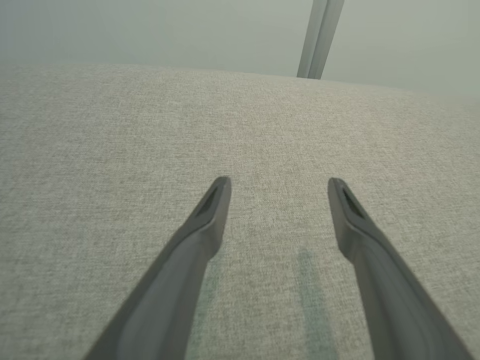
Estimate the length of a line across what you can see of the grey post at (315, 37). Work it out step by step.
Physical size ≈ 6.9 cm
Edge pixels: (305, 35), (332, 41)
Apparent size = √((332 − 305)² + (41 − 35)²) = 28 px
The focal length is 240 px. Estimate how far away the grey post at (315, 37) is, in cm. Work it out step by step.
Depth = focal length × physical size ÷ apparent size = 240 × 6.9 ÷ 28 = 59.1 cm
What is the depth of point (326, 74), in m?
0.660
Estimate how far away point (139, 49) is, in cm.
53.3
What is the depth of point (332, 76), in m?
0.667
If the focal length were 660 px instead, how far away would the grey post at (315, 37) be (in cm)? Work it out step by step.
Depth = focal length × physical size ÷ apparent size = 660 × 6.9 ÷ 28 = 162.6 cm
